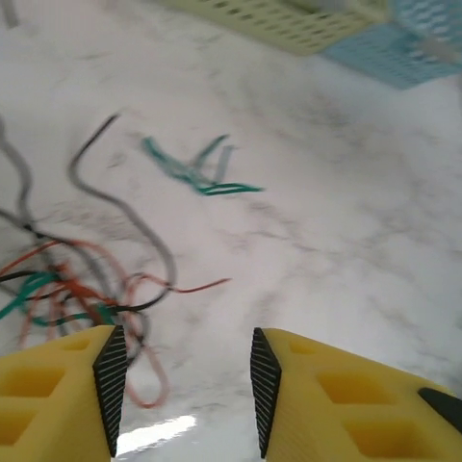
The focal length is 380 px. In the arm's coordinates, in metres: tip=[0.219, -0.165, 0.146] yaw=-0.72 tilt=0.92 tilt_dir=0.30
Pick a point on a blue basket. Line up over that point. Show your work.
Blue basket: pixel (425, 43)
Spot straight below the gripper: (48, 330)
Error right in the picture ≈ 0.313 m
Error up in the picture ≈ 0.277 m
Picture right, in the arm's axes = (cos(yaw), sin(yaw)) = (cos(-0.72), sin(-0.72)) = (0.752, -0.659)
Picture up, in the arm's axes = (-sin(yaw), cos(yaw)) = (0.659, 0.752)
Move = error right · picture right + error up · picture up = 0.313 · (0.752, -0.659) + 0.277 · (0.659, 0.752) = (0.418, 0.002) m
Goal = tip + move = (0.219, -0.165) + (0.418, 0.002) = (0.637, -0.163) m
Length of the move = √(0.418² + 0.002²) = 0.418 m
Lined up before moving (within 0.02 m)? 0.418 ≥ 0.02, so no
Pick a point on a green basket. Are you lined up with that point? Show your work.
Green basket: pixel (295, 26)
Spot straight below the gripper: (48, 330)
Error right in the picture ≈ 0.171 m
Error up in the picture ≈ 0.256 m
Picture right, in the arm's axes = (cos(yaw), sin(yaw)) = (cos(-0.72), sin(-0.72)) = (0.752, -0.659)
Picture up, in the arm's axes = (-sin(yaw), cos(yaw)) = (0.659, 0.752)
Move = error right · picture right + error up · picture up = 0.171 · (0.752, -0.659) + 0.256 · (0.659, 0.752) = (0.297, 0.080) m
Goal = tip + move = (0.219, -0.165) + (0.297, 0.080) = (0.516, -0.085) m
Length of the move = √(0.297² + 0.080²) = 0.308 m
Lined up (within 0.02 m)? 0.308 ≥ 0.02, so no
